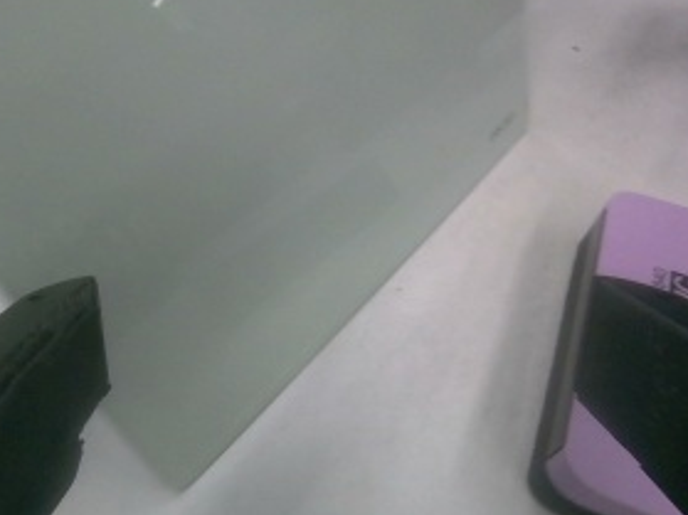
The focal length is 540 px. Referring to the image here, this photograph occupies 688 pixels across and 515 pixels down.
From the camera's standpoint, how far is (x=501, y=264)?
8.29 inches

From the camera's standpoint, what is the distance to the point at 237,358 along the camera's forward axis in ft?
0.496

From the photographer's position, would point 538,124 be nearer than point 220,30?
No

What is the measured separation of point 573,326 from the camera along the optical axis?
7.43 inches

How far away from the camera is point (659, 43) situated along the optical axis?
1.024 feet

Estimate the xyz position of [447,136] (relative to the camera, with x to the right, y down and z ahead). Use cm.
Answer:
(3.8, -4.5, 20.4)

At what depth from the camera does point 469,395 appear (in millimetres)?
178

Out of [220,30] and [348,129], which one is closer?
[220,30]

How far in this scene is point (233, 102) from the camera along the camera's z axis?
0.413 ft

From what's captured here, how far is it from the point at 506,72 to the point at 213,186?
0.492 feet

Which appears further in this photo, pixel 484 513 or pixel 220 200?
pixel 484 513

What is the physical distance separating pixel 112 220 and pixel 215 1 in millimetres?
53

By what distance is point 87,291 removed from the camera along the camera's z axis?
0.080 m

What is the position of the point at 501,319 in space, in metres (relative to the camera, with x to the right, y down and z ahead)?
(0.055, 0.022, 0.196)

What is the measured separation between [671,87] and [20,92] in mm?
301

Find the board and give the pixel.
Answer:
[171, 156]

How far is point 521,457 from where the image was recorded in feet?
0.548

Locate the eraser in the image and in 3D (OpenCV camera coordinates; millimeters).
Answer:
(674,277), at (102, 6, 178)

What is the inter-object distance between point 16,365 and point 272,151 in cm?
9.1
